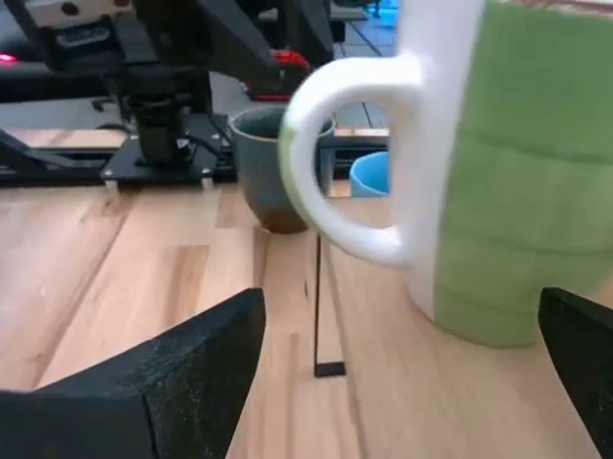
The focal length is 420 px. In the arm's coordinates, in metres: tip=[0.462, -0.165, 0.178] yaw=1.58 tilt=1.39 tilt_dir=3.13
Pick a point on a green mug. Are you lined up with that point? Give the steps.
Green mug: at (563, 167)
Where the gripper would land if it went straight down: (392, 390)
Gap right in the picture ≈ 0.030 m
Gap up in the picture ≈ 0.004 m
Picture right, in the arm's axes = (cos(yaw), sin(yaw)) = (cos(1.58), sin(1.58)) = (-0.009, 1.000)
Picture up, in the arm's axes = (-sin(yaw), cos(yaw)) = (-1.000, -0.009)
Move = gap right × picture right + gap up × picture up = 0.030 × (-0.009, 1.000) + 0.004 × (-1.000, -0.009) = (-0.004, 0.030) m
New position = tip + move = (0.462, -0.165) + (-0.004, 0.030) = (0.458, -0.135) m
Length of the move = √((-0.004)² + 0.030²) = 0.030 m
Lined up (within 0.02 m)? 0.030 ≥ 0.02, so no
